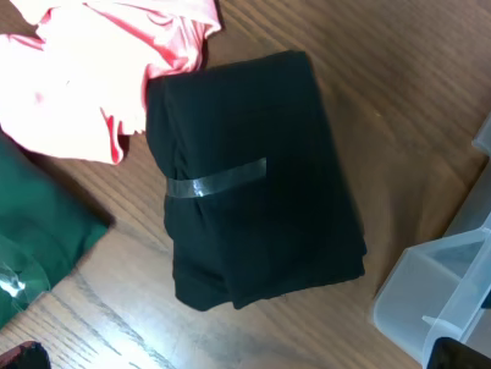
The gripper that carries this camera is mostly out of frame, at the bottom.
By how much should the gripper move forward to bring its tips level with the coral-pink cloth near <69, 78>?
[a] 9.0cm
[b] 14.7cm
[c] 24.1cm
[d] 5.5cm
c
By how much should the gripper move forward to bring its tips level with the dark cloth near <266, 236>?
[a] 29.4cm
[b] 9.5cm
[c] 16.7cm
c
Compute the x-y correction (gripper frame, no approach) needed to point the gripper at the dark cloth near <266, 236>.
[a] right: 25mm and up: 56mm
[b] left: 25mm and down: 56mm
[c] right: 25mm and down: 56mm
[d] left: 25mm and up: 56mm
c
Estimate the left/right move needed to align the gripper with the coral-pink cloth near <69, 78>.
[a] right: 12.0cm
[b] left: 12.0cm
b
